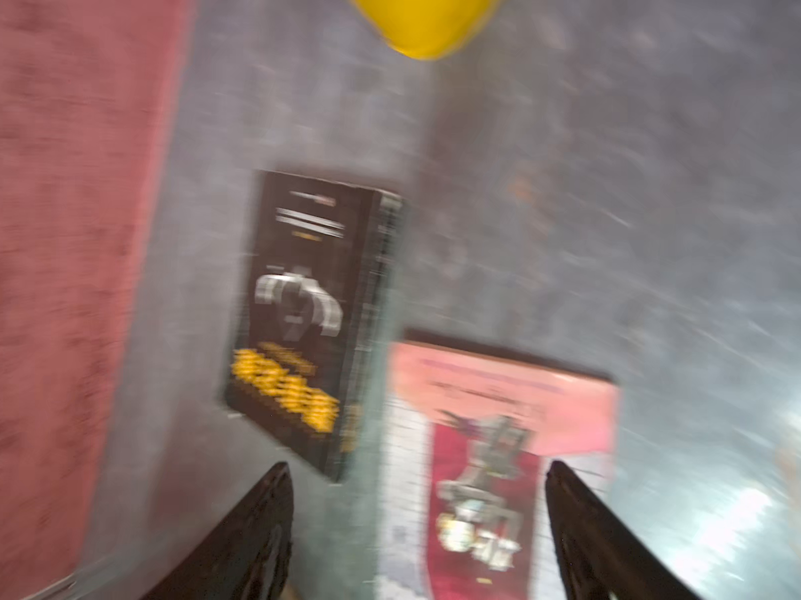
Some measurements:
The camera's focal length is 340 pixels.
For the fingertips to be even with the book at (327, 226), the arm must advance 19.4 cm.
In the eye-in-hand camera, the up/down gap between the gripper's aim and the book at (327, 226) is 1.5 cm up.
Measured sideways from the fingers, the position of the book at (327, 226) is 6.9 cm to the left.
